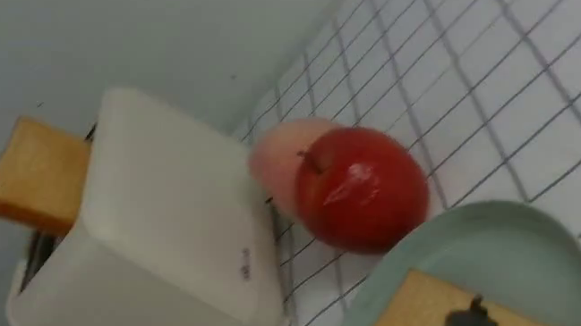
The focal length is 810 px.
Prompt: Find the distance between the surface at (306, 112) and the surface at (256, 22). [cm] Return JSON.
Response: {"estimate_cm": 11.5}

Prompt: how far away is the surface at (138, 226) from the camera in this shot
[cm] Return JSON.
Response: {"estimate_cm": 52.4}

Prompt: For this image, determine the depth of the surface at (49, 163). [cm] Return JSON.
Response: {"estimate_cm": 57.7}

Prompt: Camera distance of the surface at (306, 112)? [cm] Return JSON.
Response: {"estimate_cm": 76.2}

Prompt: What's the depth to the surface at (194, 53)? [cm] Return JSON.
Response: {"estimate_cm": 82.4}

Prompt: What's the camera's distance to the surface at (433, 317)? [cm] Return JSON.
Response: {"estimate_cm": 39.8}

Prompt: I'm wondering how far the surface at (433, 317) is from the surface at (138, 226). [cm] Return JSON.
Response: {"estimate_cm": 21.3}

